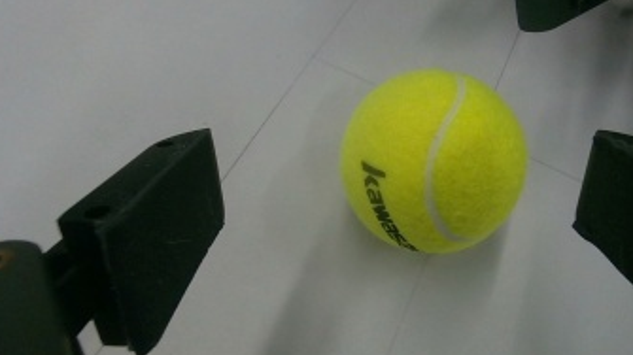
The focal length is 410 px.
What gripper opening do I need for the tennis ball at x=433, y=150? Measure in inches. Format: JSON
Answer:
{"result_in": 2.5}
